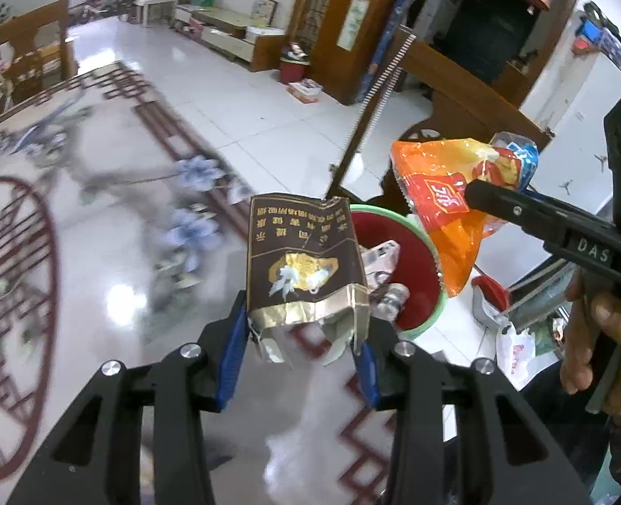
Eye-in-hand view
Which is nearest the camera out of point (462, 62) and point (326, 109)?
Point (326, 109).
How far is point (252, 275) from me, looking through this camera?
0.4 feet.
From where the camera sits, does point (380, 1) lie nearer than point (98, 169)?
No.
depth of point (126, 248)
0.8 feet.
